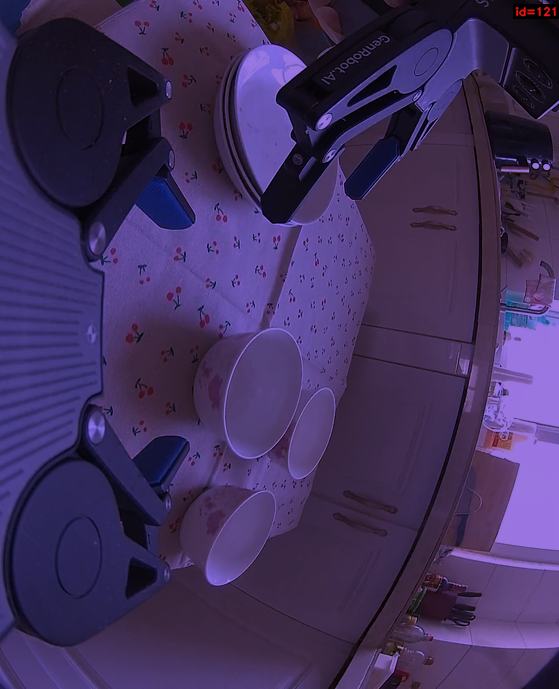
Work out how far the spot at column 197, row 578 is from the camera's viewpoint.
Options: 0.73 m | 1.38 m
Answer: 0.73 m
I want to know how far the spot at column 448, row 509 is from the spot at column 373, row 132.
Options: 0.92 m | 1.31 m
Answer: 1.31 m
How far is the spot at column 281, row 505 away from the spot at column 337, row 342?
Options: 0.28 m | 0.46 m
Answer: 0.28 m
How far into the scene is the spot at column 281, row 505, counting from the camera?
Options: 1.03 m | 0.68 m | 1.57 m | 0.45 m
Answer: 0.45 m
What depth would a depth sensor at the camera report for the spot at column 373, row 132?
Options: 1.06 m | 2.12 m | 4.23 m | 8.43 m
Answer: 1.06 m
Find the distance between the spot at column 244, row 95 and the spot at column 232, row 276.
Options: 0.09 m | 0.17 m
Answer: 0.17 m
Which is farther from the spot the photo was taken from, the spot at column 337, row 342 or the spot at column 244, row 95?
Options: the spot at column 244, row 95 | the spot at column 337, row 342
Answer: the spot at column 337, row 342
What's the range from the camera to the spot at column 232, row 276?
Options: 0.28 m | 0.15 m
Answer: 0.28 m
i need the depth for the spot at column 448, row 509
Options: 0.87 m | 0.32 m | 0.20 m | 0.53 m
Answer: 0.53 m
